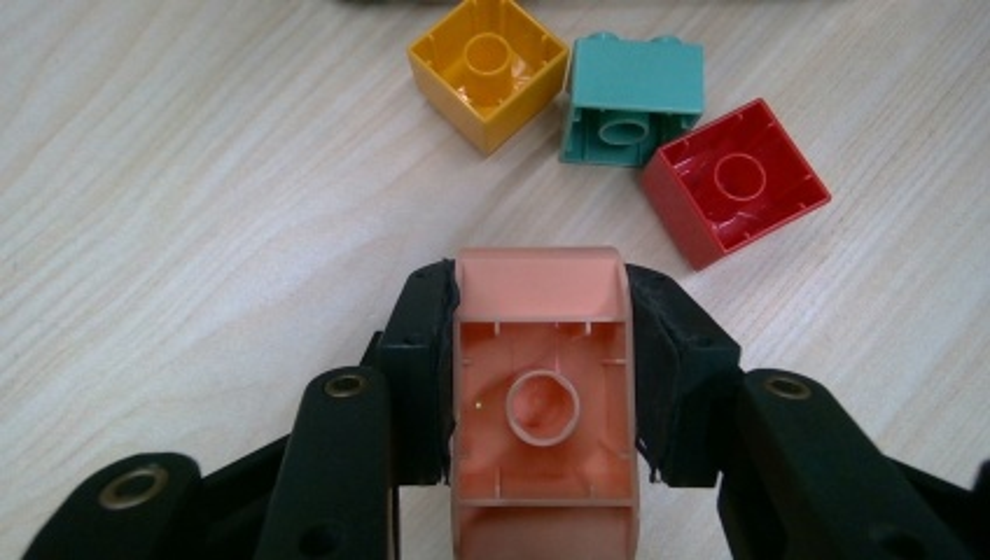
**The teal block at <633, 78> less wide than 0.6 inches? Reply YES or NO.**
NO

**Compute the depth of the teal block at <633, 78> in camera coordinates. Roughly is fine.**
5 inches

**Which is at less depth: the red block at <729, 180> or the salmon-pink plastic building brick at <545, 495>?**
the salmon-pink plastic building brick

**Length of the straight line joining the salmon-pink plastic building brick at <545, 495> and the red block at <729, 180>? Roughly is fine.**
4 inches

